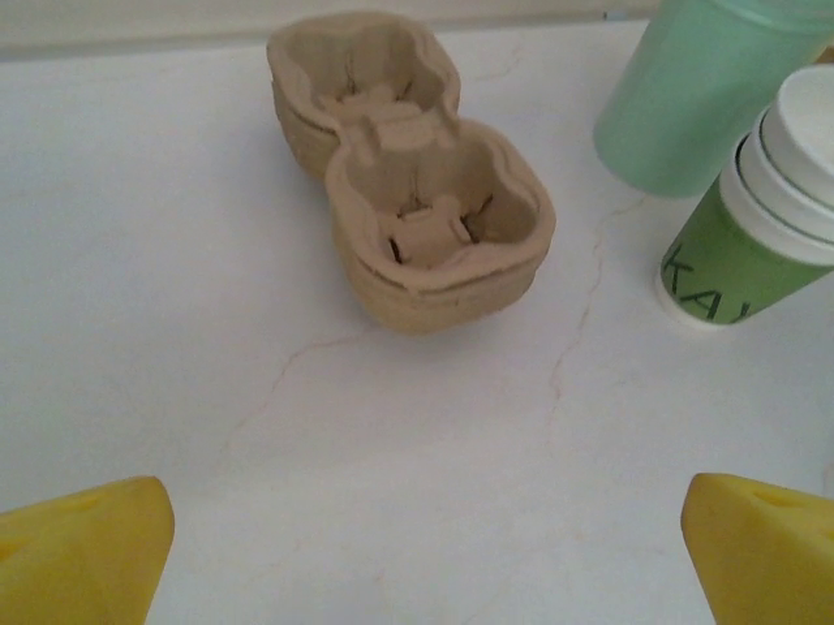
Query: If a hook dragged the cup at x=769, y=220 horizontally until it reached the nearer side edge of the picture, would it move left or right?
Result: right
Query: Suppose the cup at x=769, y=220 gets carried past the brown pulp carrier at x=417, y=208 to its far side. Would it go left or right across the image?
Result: left
